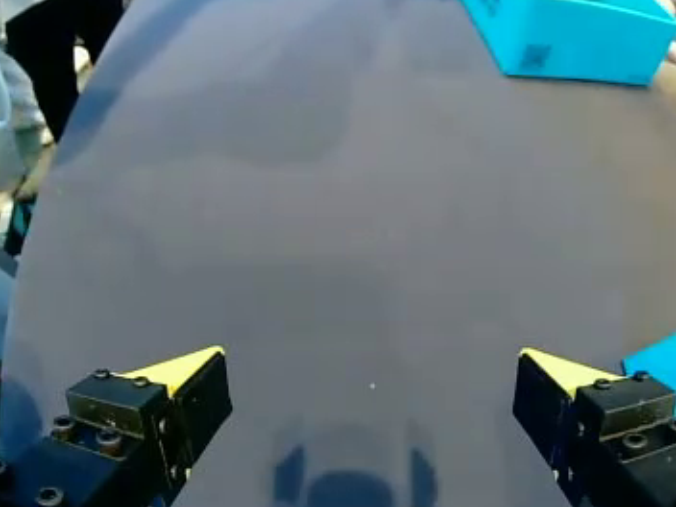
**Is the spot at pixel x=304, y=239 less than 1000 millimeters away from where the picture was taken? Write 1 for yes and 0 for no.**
1

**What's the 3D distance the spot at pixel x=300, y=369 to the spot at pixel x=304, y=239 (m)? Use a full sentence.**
The spot at pixel x=300, y=369 and the spot at pixel x=304, y=239 are 0.125 meters apart.

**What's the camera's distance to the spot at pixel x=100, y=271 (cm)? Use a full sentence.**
The spot at pixel x=100, y=271 sits 37.5 centimeters from the camera.

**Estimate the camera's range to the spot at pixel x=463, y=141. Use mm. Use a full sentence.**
From where the picture was taken, the spot at pixel x=463, y=141 is about 442 millimeters away.

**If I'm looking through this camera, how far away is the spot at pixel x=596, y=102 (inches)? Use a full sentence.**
The spot at pixel x=596, y=102 is at a depth of 18.9 inches.

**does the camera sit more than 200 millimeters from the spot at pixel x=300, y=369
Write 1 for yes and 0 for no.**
1

